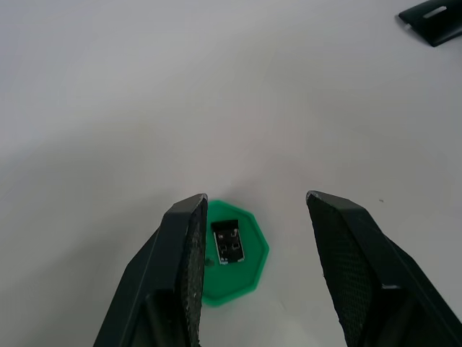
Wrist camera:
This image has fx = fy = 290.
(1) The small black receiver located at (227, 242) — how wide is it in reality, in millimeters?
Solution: 12mm.
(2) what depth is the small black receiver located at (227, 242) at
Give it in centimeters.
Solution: 13.5cm.
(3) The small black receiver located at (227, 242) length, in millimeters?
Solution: 20mm.
